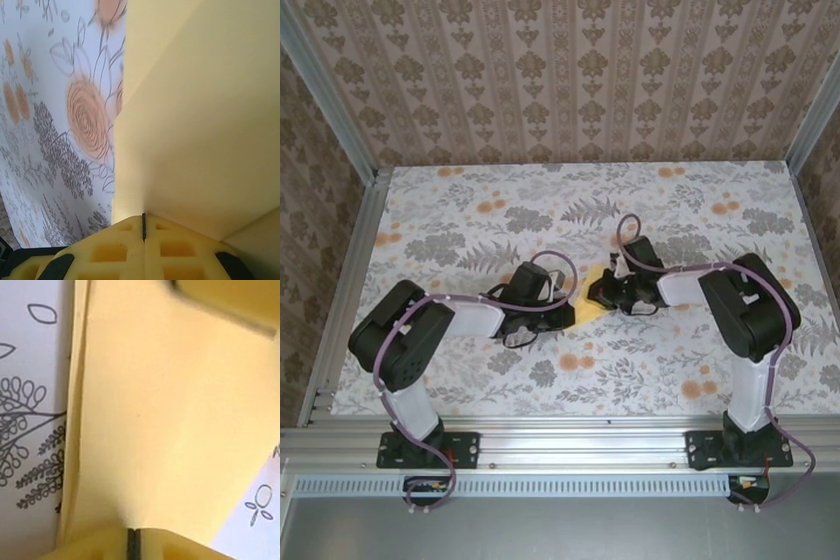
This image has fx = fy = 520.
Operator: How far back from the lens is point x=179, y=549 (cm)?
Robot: roughly 8.4 centimeters
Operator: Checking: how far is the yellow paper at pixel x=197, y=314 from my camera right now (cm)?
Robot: roughly 10.3 centimeters
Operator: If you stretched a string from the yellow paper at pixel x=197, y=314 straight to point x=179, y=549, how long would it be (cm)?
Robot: roughly 4.6 centimeters
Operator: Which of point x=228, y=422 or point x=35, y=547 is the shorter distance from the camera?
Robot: point x=35, y=547
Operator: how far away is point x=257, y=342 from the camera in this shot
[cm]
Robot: roughly 11.7 centimeters
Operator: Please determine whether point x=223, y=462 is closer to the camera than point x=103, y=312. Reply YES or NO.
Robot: NO
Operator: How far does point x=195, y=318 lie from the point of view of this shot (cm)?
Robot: roughly 10.3 centimeters
